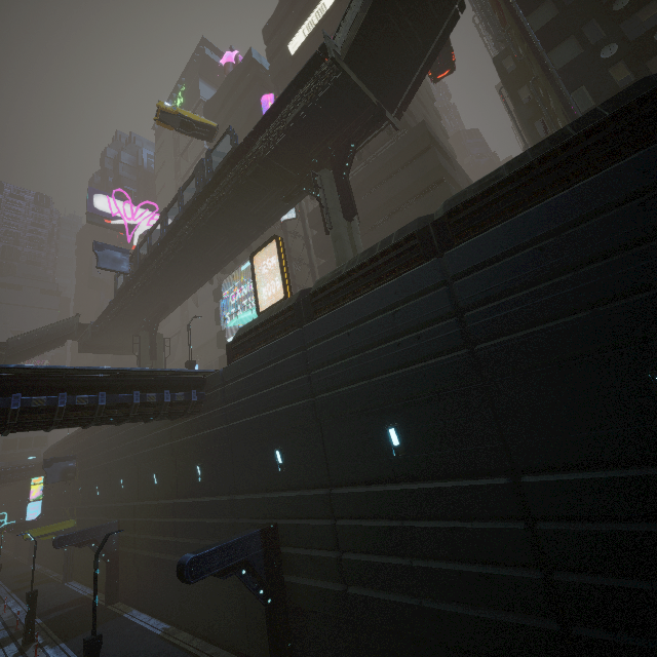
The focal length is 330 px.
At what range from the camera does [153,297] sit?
31.2 m

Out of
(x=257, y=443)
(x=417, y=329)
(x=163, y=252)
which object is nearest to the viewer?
(x=417, y=329)

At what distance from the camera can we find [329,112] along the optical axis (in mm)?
16859

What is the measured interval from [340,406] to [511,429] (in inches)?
206

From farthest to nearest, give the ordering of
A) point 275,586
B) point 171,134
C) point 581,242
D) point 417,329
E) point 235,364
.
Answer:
point 171,134, point 235,364, point 275,586, point 417,329, point 581,242

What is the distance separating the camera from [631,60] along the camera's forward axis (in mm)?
14891

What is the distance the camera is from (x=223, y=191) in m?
20.9

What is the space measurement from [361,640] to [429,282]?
35.8ft

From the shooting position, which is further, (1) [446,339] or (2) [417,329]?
(2) [417,329]

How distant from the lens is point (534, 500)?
728cm

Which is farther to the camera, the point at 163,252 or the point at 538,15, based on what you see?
the point at 163,252

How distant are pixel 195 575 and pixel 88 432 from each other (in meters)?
30.8

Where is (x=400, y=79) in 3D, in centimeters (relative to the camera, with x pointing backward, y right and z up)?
(-1692, 373, 1282)

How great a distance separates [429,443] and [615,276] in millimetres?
5841

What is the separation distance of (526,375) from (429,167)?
61.5 ft

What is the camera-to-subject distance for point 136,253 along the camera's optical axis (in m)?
30.0

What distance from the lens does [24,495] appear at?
5238 cm

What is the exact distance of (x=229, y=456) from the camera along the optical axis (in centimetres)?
1568

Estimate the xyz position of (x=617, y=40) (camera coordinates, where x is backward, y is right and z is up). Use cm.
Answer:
(-1534, 1349, 1344)

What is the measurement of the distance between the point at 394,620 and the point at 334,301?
32.7 ft

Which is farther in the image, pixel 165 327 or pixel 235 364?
pixel 165 327

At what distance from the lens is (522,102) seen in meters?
22.2

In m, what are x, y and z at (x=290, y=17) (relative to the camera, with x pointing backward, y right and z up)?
(-35.88, -4.20, 33.91)
